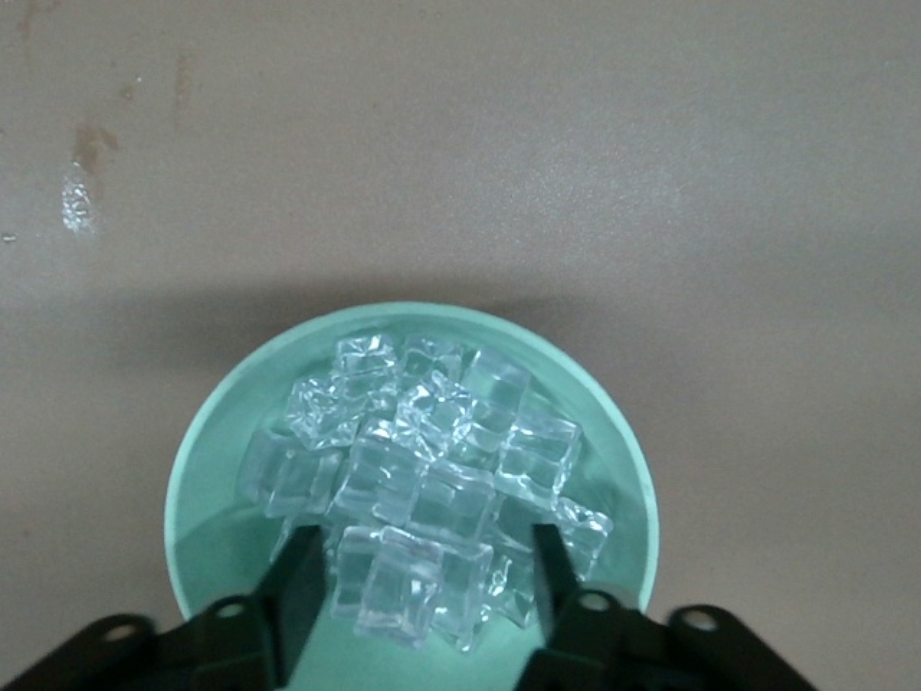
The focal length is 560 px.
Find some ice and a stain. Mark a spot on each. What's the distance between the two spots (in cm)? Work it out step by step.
Ice: pixel (452, 510), depth ≈ 18.2 cm
Stain: pixel (187, 61), depth ≈ 18.2 cm
Difference across the image ≈ 17.2 cm
Depth difference = 18.2 − 18.2 = 0.0 cm
Distance = √(difference across the image² + depth difference²) = √(17.2² + 0.0²) = 17.2 cm
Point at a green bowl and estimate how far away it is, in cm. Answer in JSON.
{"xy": [219, 539], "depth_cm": 17.0}
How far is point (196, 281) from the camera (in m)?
0.194
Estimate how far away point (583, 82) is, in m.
0.183
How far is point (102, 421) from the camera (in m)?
0.202
